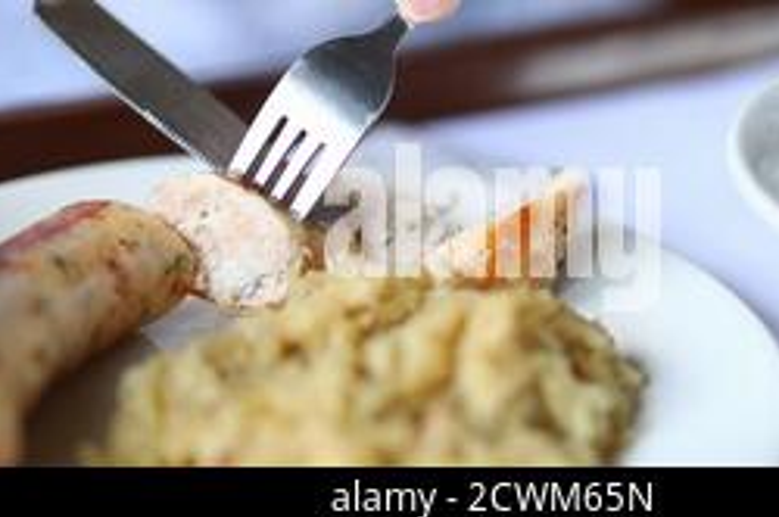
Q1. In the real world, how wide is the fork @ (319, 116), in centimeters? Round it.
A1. 3

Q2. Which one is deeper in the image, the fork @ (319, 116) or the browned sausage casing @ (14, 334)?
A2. fork

